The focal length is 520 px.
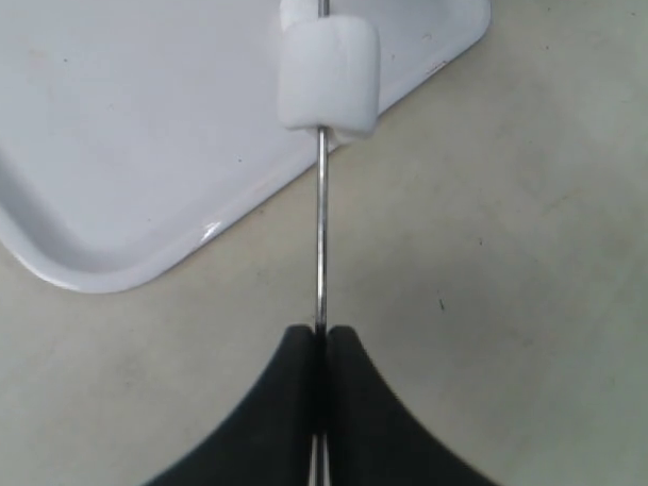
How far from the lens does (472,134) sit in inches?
10.35

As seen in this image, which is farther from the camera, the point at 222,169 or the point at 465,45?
the point at 465,45

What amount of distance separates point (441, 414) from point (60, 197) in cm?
16.5

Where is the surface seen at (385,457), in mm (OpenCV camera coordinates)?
(8, 28, 70)

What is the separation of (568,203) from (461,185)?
0.214 feet

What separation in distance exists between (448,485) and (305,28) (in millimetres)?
83

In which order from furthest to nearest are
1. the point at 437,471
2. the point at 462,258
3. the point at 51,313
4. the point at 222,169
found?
the point at 462,258, the point at 222,169, the point at 51,313, the point at 437,471

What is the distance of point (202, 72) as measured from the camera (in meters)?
0.214

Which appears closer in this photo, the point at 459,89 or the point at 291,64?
the point at 291,64

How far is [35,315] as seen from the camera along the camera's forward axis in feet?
0.558

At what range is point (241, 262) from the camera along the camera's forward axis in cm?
20.0

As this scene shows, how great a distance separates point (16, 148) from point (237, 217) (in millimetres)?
79

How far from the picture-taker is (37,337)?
0.553ft

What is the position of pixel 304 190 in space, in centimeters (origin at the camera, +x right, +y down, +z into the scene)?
(-0.8, -2.2, 21.9)

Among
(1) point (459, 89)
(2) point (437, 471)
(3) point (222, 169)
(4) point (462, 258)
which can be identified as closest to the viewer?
(2) point (437, 471)

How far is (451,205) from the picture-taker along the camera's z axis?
0.246 meters

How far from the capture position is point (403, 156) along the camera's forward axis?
243mm

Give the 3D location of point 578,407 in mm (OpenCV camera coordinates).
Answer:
(113, 73, 240)

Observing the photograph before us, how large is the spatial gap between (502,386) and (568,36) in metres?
0.215

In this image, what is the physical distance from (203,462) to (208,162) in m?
0.153

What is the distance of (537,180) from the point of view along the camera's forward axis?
0.271 meters

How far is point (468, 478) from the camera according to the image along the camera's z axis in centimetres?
6.5

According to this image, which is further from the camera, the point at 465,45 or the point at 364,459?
the point at 465,45
